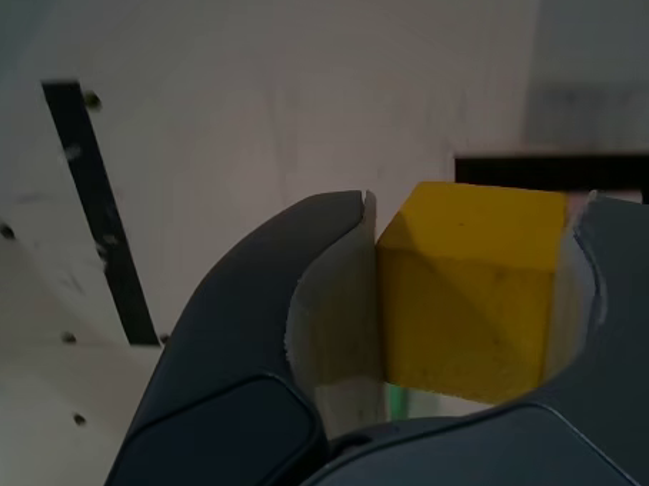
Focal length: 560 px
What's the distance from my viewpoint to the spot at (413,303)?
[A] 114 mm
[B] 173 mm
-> [A] 114 mm
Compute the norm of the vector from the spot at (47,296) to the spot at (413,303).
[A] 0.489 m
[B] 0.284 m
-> [B] 0.284 m
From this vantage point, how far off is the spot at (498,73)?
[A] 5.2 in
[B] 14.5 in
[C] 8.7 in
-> [C] 8.7 in
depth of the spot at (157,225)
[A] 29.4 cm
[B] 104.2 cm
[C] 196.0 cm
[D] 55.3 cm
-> [A] 29.4 cm
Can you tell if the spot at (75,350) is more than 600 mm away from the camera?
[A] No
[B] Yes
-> [A] No
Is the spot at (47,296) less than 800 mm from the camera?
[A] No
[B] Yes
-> [B] Yes
